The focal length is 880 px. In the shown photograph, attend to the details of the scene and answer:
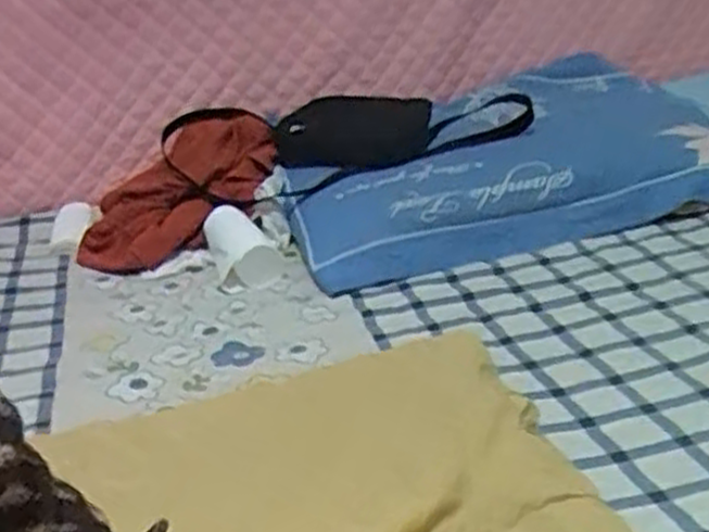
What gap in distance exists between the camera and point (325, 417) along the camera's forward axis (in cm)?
80.5

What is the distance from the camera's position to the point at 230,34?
142.7 centimetres

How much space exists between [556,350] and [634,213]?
1.247 feet

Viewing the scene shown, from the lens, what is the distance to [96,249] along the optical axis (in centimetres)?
126.1

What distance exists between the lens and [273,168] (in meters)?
1.33

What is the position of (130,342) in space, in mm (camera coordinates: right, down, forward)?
(-266, 91, 1036)

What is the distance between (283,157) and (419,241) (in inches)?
11.86

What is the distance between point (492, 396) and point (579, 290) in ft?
1.26

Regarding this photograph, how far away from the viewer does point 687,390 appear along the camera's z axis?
88.3cm

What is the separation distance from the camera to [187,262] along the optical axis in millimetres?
1212

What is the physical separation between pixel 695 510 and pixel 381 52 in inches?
39.52

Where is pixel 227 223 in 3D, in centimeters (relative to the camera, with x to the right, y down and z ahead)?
(-17.7, -6.0, 121.9)

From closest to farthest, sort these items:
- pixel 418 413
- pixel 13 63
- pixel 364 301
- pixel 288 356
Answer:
pixel 418 413 < pixel 288 356 < pixel 364 301 < pixel 13 63

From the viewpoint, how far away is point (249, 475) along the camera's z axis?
700mm

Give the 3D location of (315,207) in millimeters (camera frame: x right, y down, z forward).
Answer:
(-56, -82, 1243)

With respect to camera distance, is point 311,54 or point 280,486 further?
point 311,54

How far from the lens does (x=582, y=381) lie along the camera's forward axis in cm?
91.8

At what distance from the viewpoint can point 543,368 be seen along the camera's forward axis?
3.075 feet

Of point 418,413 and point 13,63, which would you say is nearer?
point 418,413

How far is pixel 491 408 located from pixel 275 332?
374mm

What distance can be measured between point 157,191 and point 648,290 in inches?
27.12

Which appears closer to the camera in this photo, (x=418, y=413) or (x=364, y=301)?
(x=418, y=413)

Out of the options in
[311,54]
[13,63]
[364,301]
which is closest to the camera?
[364,301]
